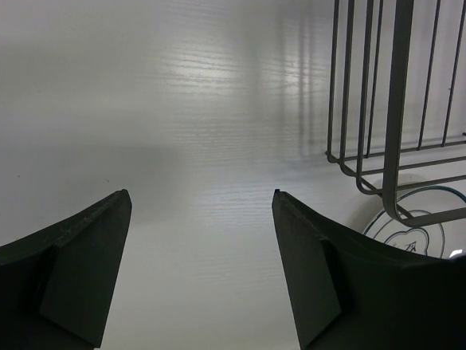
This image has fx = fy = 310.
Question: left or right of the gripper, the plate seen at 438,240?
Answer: right

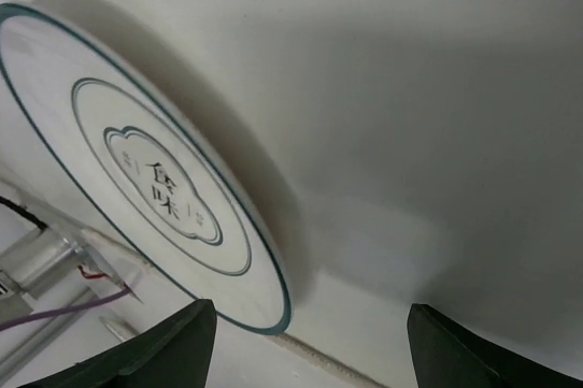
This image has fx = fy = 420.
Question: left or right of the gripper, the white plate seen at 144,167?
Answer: left

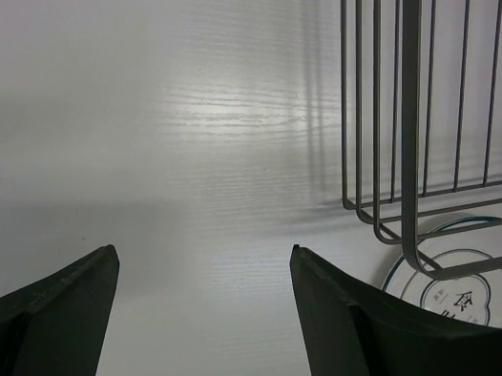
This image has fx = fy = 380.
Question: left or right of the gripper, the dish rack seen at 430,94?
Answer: right

